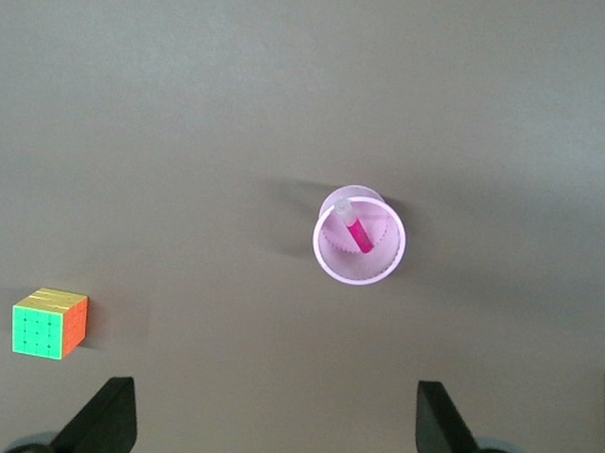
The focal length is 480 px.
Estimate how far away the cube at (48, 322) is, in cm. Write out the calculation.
Actual span ≈ 8.4 cm
Edge pixels: (43, 357), (53, 289)
Apparent span = √((53 - 43)² + (357 - 289)²) = 69 px
Depth = focal length · actual span / apparent span = 480 · 8.4 / 69 = 58.4 cm
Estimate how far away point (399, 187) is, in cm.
55.0
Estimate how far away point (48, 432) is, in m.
0.644
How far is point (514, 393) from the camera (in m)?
0.604
